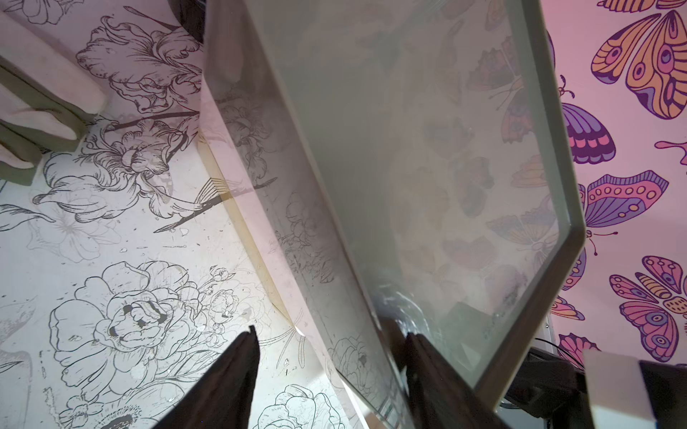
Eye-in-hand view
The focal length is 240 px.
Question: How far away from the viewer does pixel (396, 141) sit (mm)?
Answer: Depth: 93 mm.

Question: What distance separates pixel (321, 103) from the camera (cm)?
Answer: About 7.4 cm from the camera.

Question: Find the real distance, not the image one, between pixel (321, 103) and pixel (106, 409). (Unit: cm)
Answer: Around 29.3 cm, point to point.

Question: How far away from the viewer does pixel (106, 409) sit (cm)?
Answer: Approximately 20.2 cm.

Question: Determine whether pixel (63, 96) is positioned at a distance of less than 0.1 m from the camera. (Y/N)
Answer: N.

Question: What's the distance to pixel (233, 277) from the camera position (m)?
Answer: Estimated at 0.255 m.

